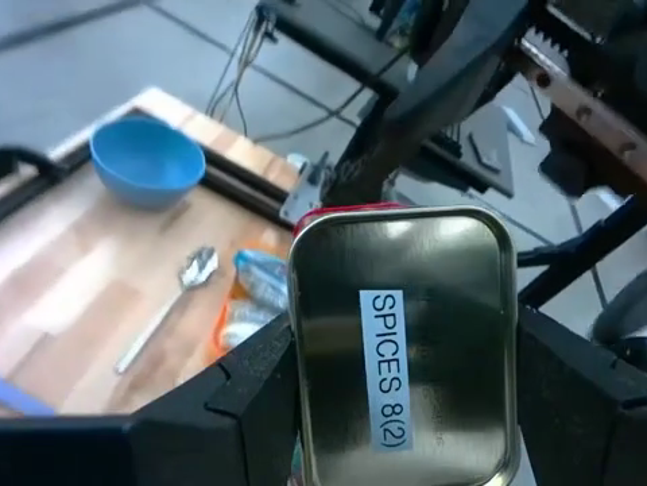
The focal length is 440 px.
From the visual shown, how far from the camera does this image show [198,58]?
2633mm

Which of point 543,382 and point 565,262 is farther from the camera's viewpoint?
point 565,262

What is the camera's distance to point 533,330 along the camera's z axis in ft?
0.278

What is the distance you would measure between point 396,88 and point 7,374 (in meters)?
0.911

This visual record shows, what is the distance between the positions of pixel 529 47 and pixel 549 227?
132.29 inches

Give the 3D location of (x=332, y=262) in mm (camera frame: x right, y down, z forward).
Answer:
(2, 4, 87)

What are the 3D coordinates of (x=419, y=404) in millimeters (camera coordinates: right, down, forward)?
(20, 33, 87)

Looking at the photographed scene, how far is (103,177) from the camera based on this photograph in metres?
0.597

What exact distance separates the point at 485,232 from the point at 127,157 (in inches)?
26.38

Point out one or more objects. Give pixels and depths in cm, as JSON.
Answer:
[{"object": "blue bowl", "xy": [146, 159], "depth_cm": 68.1}]

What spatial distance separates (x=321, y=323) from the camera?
8.8 centimetres

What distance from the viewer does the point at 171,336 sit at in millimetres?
543

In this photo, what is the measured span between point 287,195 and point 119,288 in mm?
327

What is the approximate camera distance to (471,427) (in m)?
0.086

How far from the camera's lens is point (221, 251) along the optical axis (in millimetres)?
662

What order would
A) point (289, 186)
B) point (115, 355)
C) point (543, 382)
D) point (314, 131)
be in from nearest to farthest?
point (543, 382) → point (115, 355) → point (289, 186) → point (314, 131)

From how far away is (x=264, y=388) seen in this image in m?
0.072

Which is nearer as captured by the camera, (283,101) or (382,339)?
(382,339)
